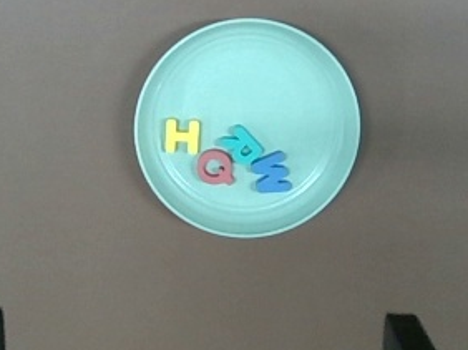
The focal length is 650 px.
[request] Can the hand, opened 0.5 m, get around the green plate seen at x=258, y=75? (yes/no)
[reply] yes
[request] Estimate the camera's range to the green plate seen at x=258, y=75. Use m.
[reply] Approximately 0.580 m.
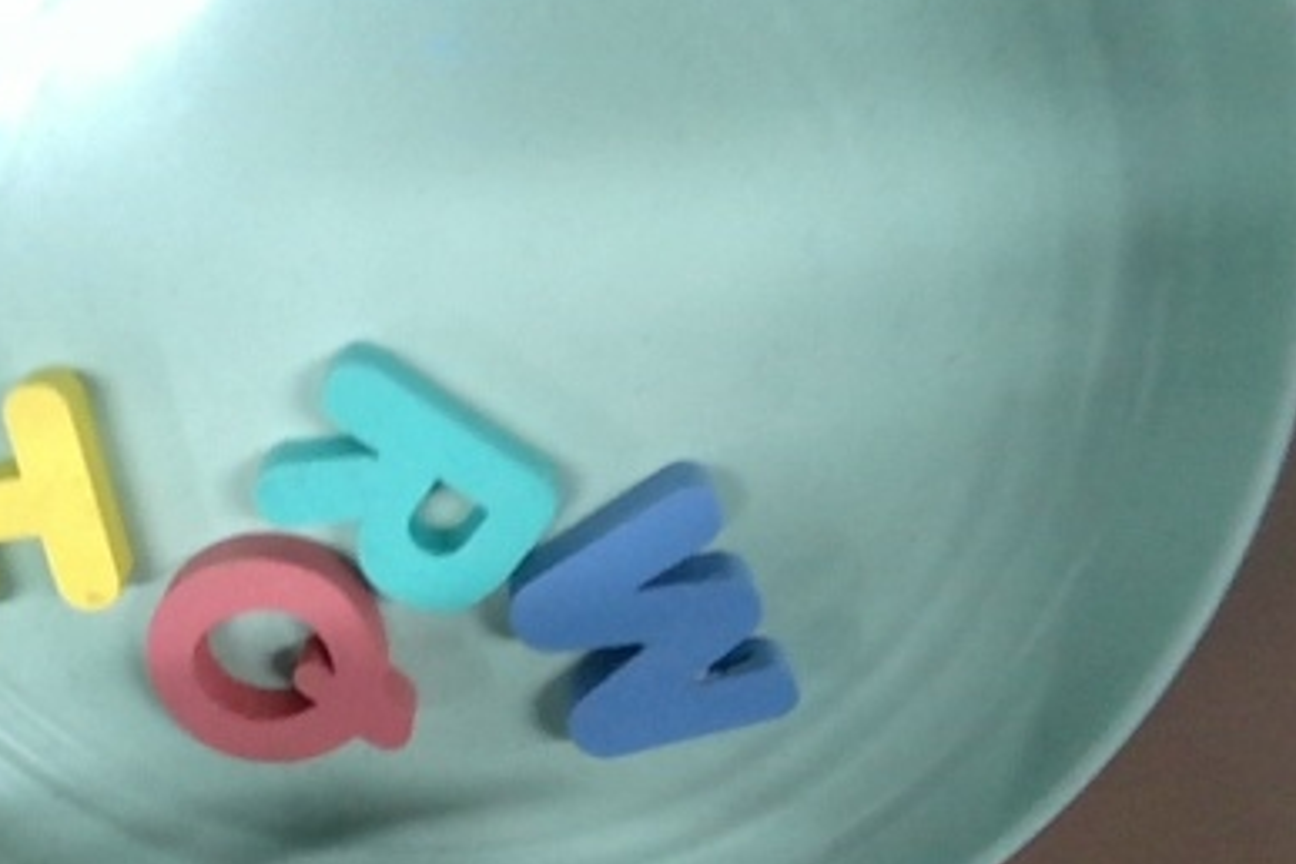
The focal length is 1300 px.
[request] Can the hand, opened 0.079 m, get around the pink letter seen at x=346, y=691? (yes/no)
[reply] yes
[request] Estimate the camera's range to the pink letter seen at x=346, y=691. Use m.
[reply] Approximately 0.179 m.
